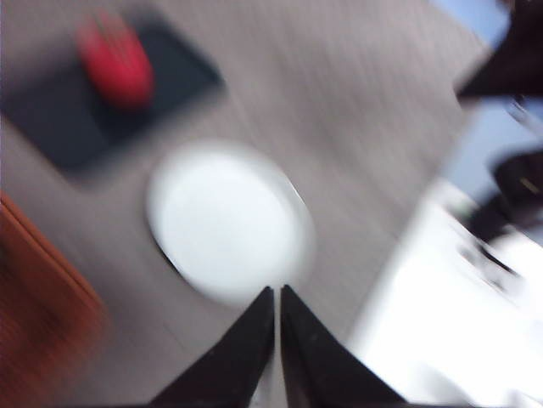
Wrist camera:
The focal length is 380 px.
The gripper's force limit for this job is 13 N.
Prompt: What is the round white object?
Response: A white plate

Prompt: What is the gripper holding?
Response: Nothing

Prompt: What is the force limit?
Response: The gripper's force limit is 13 N.

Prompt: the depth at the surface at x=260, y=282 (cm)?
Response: 44.4

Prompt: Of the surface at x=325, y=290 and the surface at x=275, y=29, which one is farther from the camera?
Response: surface at x=275, y=29

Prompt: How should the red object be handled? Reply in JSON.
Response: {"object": "red object", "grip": "gentle", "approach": "from above", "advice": "close slowly and lift straight up"}

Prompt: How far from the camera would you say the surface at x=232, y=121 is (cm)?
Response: 56.6

